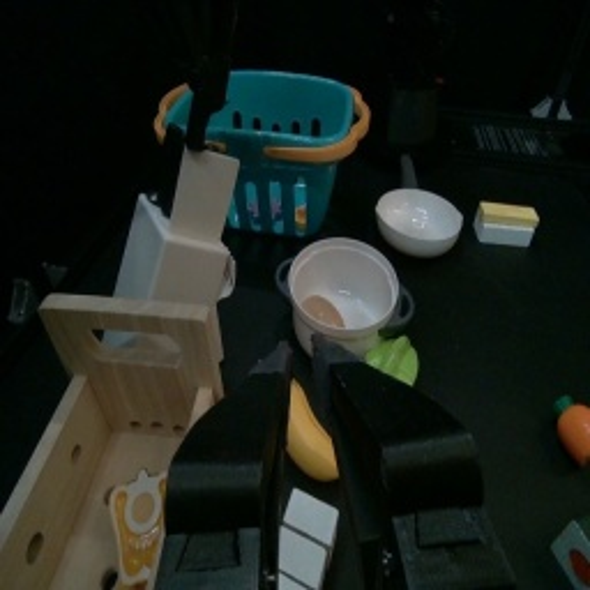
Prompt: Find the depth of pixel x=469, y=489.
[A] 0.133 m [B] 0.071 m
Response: B

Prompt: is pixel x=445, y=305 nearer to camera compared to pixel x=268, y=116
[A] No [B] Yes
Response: B

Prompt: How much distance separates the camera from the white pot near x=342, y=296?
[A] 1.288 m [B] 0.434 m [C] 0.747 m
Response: B

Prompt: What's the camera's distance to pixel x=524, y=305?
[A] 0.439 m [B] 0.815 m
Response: A

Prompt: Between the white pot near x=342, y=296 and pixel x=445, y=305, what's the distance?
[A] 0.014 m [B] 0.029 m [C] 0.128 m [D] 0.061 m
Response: C

